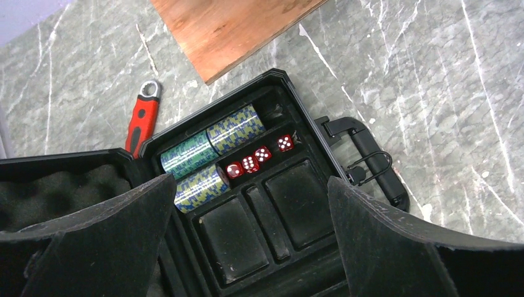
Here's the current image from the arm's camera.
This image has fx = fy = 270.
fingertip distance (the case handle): 224 millimeters
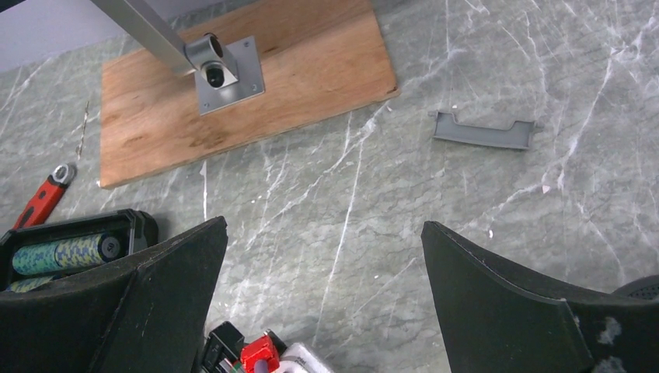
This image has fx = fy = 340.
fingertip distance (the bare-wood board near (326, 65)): 345 millimeters
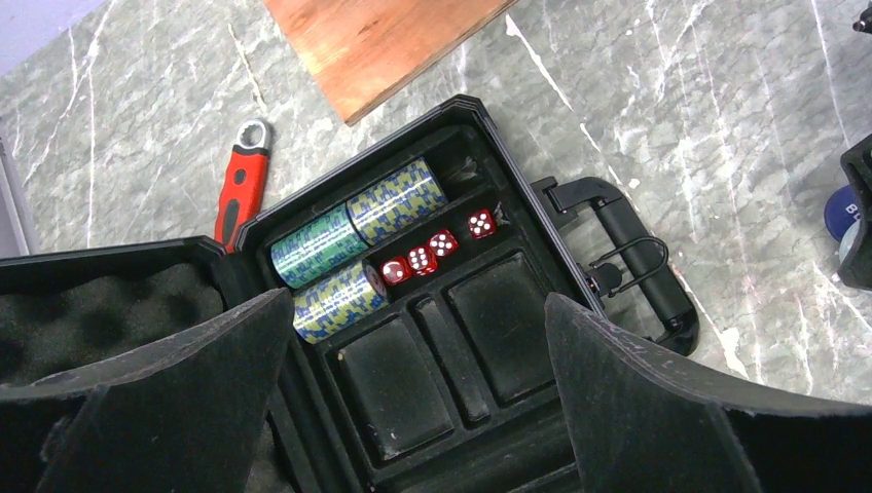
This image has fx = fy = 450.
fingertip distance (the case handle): 215 millimeters
